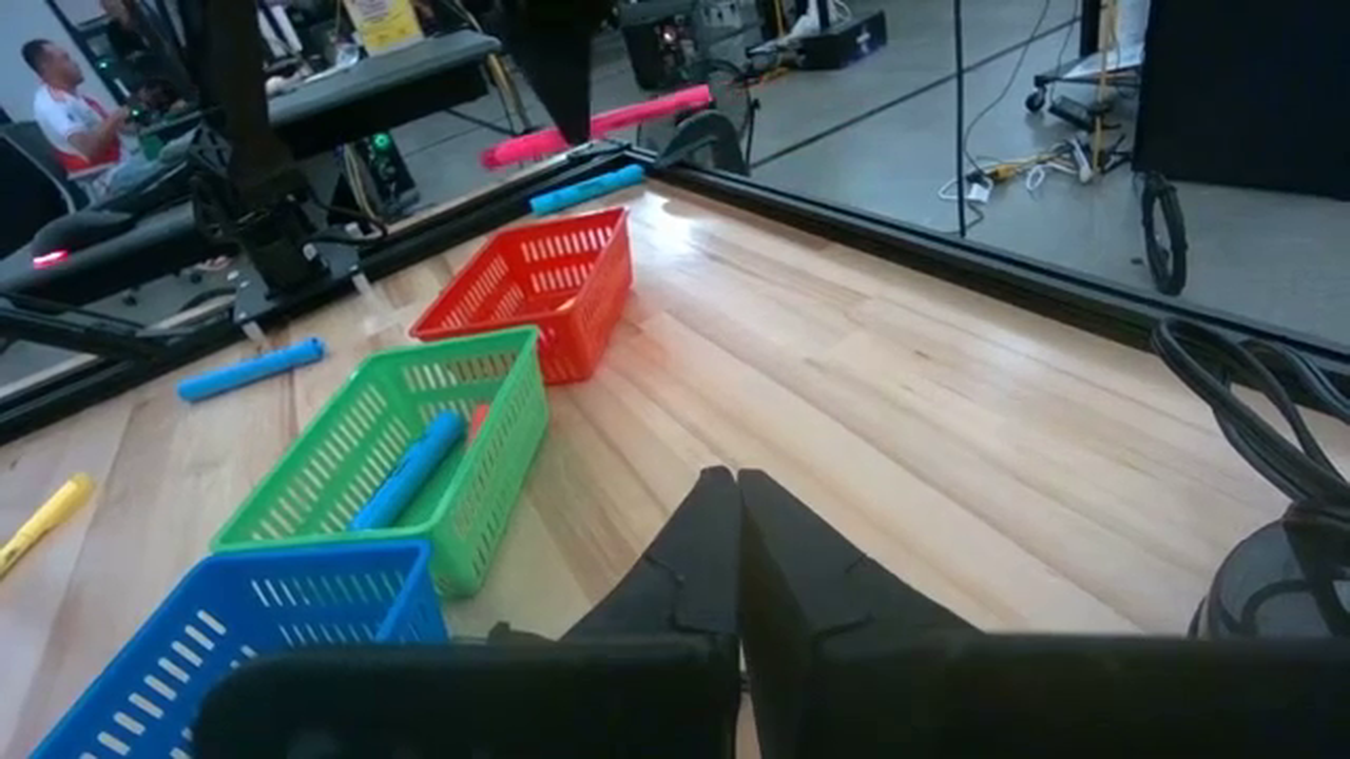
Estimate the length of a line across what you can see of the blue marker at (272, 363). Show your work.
True span ≈ 12.2 cm
Edges: (180, 394), (323, 347)
Span in pixels = √((323 − 180)² + (394 − 347)²) = 151 px
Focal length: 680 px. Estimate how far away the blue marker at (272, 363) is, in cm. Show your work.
Distance = focal length × true span ÷ span in pixels = 680 × 12.2 ÷ 151 = 54.9 cm
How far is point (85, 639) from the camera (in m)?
0.353
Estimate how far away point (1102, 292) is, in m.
0.348
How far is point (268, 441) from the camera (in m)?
0.473
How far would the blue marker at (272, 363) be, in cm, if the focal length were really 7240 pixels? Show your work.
Distance = focal length × true span ÷ span in pixels = 7240 × 12.2 ÷ 151 = 585.0 cm
